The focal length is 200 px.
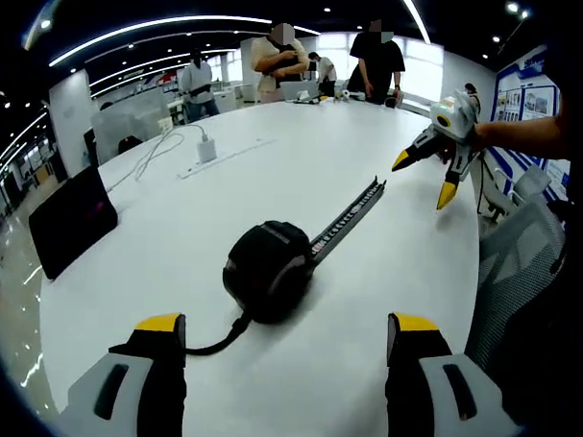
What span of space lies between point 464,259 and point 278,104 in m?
1.307

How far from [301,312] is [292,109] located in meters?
1.102

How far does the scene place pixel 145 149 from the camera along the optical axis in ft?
2.142

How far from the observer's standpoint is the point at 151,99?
0.747 meters

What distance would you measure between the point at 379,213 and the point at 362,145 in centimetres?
34.3

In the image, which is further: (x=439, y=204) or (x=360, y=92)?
(x=360, y=92)

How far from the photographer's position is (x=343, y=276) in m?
0.232

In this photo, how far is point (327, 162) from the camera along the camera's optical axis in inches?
18.22

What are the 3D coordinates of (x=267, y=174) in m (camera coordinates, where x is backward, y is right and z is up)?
(-0.417, -0.050, 0.093)

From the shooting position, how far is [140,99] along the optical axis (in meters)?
0.703

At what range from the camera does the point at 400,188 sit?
38.3 cm

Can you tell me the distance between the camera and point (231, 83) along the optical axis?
5.237m

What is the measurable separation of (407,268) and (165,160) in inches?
25.93

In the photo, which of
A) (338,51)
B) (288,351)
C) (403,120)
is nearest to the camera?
(288,351)

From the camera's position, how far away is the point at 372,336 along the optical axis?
0.173 metres

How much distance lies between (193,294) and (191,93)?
3.072 meters

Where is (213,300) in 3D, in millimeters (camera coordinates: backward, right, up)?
(-206, -89, -92)

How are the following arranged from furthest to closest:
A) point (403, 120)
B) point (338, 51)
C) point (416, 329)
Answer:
point (338, 51) → point (403, 120) → point (416, 329)

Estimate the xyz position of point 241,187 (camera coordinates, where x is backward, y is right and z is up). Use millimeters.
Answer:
(-378, -95, 59)

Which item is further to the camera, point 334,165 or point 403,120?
point 403,120

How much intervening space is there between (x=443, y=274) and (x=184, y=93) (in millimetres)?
3314

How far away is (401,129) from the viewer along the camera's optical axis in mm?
810
